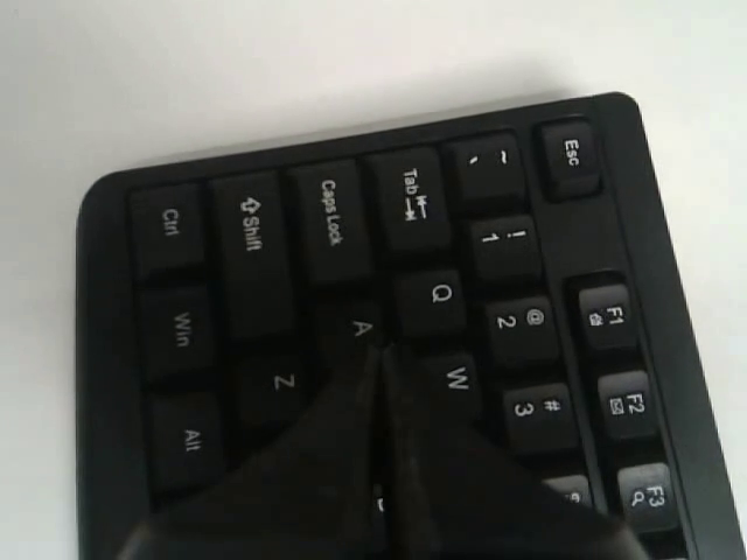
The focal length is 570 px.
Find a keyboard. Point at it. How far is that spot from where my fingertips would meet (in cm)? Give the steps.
Where the fingertips would meet: at (380, 419), depth: about 12.0 cm
Keyboard: at (494, 242), depth: about 13.0 cm
Forward = object depth - fingertip depth = 13.0 - 12.0 = 1.0 cm
Right of the fingertips: about 2.6 cm
Down from the fingertips: about -3.7 cm
Straight-line distance = sqrt(forward^2 + right^2 + down^2) = sqrt(1.0^2 + 2.6^2 + (-3.7)^2) = 4.6 cm
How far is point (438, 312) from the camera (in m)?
0.128
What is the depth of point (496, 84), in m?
0.156
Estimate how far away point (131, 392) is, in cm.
12.9
